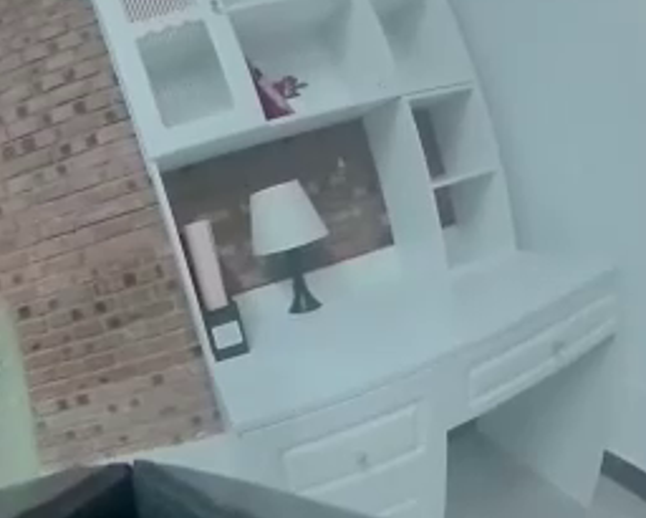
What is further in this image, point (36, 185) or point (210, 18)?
point (36, 185)

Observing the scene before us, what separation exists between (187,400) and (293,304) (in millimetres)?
492

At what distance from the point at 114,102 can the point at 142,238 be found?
451 mm

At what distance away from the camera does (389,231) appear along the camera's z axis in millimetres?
1444

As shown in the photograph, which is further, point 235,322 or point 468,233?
point 468,233

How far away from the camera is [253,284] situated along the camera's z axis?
1.243 meters

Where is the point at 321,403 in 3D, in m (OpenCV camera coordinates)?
(0.008, 0.234, 0.636)

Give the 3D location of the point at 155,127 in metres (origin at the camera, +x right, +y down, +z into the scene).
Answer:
(-0.361, -0.313, 0.802)

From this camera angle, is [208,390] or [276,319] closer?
[276,319]

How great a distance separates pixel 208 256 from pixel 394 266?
69.5cm

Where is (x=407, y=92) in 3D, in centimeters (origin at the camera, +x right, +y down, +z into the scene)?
(24.9, -44.2, 108.3)

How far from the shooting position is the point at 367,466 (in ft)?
2.251

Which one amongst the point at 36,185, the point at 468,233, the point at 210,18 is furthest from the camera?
the point at 468,233

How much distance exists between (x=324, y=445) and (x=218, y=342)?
1.137 ft

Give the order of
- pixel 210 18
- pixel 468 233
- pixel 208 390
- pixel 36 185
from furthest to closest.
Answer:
pixel 468 233
pixel 208 390
pixel 36 185
pixel 210 18

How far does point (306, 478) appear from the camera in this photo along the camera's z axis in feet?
2.090

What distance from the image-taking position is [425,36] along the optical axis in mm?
1233

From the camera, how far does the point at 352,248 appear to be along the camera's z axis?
54.48 inches

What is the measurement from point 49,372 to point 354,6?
1.461 metres

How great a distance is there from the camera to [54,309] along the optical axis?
0.973 metres

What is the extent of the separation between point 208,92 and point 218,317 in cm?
53.5

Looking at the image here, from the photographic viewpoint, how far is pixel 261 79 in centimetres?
99.3

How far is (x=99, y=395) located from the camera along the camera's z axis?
1053mm
